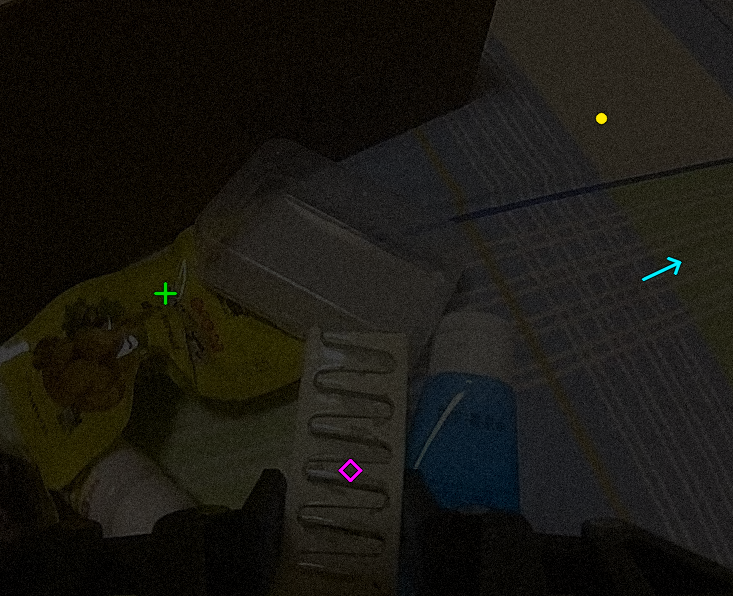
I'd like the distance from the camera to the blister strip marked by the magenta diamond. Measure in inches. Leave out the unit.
5.3

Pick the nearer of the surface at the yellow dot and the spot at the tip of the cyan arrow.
spot at the tip of the cyan arrow

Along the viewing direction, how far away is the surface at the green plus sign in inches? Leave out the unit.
8.3

